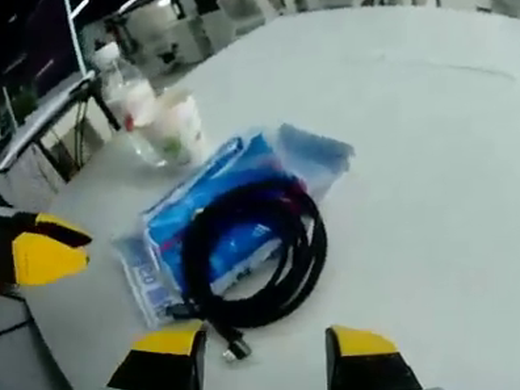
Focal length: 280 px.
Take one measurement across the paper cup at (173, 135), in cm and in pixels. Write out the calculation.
Real size ≈ 6.4 cm
Opposite edges: (156, 151), (198, 113)
Size in pixels = √((198 - 156)² + (151 - 113)²) = 57 px
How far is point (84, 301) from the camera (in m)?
0.23
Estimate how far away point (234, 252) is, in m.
0.21
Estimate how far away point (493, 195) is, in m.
0.17
